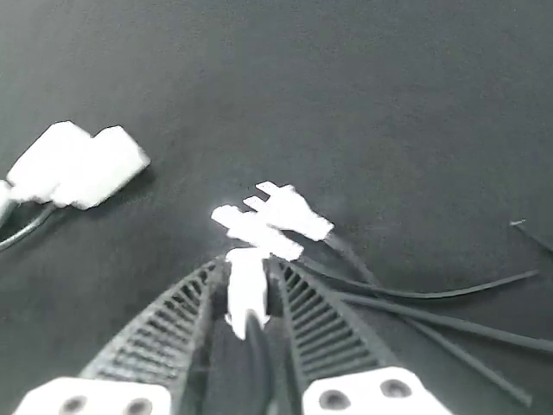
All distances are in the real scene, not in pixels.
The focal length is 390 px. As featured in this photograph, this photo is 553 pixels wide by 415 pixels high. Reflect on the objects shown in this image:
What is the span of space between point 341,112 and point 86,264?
18.5 cm

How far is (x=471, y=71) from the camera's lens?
25.9 centimetres

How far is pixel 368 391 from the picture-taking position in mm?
75

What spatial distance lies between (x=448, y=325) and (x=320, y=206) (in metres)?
0.09

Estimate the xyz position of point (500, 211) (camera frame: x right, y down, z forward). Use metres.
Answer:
(0.122, 0.002, 0.222)

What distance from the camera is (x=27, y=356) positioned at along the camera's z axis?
0.712ft

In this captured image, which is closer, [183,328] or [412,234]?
[183,328]

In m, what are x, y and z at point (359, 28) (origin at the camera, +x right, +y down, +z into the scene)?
(0.054, -0.129, 0.282)

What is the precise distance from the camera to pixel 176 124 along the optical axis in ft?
0.87

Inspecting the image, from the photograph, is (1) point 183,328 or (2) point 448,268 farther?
(2) point 448,268

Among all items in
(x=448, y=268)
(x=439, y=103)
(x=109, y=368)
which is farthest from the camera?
(x=439, y=103)

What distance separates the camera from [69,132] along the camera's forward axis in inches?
9.73

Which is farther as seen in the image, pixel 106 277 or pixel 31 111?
pixel 31 111

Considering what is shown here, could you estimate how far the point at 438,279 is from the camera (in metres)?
0.21

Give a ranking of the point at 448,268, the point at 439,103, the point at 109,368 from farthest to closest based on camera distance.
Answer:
the point at 439,103, the point at 448,268, the point at 109,368

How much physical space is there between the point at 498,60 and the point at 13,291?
0.34 metres

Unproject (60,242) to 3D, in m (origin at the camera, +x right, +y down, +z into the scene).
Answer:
(-0.139, 0.021, 0.241)

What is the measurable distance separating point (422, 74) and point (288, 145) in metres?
0.10

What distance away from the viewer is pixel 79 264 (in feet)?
0.77

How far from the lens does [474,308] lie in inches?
8.02

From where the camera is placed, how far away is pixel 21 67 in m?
0.30

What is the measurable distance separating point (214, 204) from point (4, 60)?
0.721 feet

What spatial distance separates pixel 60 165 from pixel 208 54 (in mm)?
128
